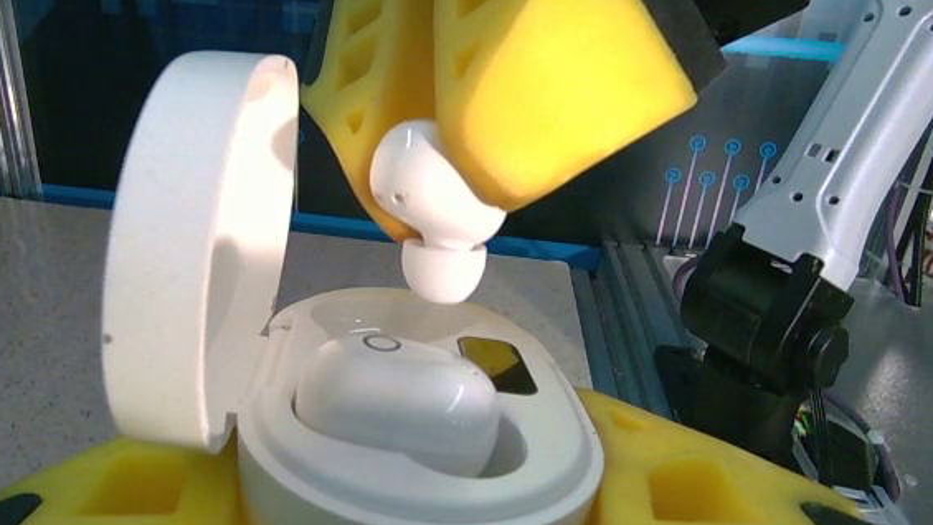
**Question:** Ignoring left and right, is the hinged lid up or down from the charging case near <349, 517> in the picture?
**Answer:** Up.

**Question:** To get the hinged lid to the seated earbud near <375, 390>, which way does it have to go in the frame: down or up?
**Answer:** Down.

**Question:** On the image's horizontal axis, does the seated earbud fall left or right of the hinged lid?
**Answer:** Right.

